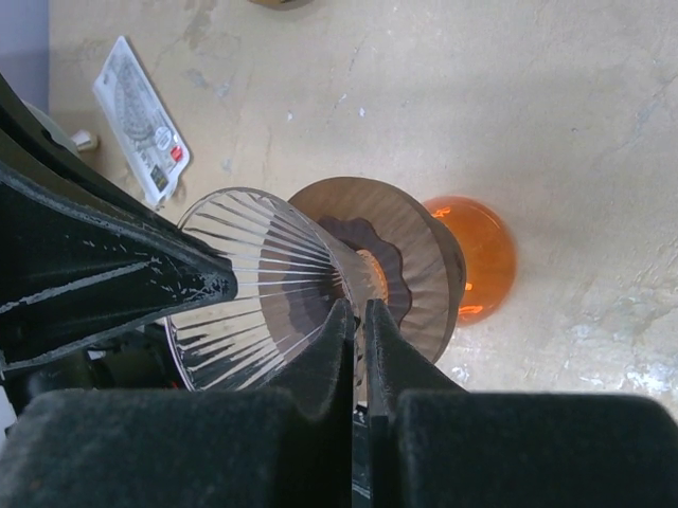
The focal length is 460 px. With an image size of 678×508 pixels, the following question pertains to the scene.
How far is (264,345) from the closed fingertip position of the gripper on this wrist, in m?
0.069

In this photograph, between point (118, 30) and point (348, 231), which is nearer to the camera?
point (348, 231)

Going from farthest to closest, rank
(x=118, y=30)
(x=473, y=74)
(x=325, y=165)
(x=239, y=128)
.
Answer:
(x=118, y=30) > (x=239, y=128) > (x=325, y=165) > (x=473, y=74)

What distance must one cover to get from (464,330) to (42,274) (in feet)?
0.829

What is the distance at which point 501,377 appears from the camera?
1.007ft

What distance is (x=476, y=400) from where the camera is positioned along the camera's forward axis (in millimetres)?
33

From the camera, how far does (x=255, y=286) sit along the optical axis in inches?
7.90

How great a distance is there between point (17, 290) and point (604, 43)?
12.15 inches

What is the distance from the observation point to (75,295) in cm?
16.3

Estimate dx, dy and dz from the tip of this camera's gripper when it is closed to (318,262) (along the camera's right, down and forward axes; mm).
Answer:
(-16, -14, 50)

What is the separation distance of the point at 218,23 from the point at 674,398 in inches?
18.14

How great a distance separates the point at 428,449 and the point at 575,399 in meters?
0.012

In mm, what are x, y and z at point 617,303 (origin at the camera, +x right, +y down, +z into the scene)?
(166, 29, 264)

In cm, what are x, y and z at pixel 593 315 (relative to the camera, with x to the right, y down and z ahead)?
(15.6, 3.8, 27.2)

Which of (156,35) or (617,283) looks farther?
(156,35)

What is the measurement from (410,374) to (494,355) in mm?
248

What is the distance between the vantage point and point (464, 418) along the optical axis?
0.032m

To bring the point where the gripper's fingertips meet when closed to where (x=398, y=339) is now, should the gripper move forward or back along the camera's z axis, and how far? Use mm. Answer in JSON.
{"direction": "back", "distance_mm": 43}

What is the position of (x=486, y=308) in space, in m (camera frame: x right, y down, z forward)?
(0.097, 0.036, 0.295)

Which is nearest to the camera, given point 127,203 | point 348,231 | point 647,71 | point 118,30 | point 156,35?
point 127,203

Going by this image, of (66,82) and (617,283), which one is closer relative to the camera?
(617,283)

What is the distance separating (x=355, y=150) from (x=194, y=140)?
0.189 metres

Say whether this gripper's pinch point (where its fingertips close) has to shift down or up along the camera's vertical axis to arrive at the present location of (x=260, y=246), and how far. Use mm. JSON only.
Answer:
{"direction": "up", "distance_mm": 21}

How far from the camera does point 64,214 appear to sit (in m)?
0.149

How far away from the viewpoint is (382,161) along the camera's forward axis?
34.6 cm

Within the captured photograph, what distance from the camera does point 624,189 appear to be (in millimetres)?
258

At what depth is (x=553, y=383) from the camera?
0.945 feet
